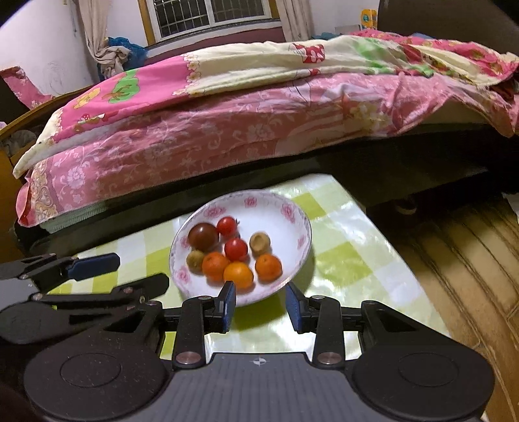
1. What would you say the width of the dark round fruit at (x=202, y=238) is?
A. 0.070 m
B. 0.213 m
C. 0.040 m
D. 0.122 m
C
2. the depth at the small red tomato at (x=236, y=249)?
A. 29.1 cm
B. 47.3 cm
A
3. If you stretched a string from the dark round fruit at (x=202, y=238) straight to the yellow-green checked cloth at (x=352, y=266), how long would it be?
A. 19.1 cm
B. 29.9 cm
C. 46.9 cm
A
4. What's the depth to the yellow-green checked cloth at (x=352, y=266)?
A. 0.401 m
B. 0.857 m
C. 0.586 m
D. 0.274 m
D
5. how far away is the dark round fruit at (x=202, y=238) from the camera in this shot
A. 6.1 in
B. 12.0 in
B
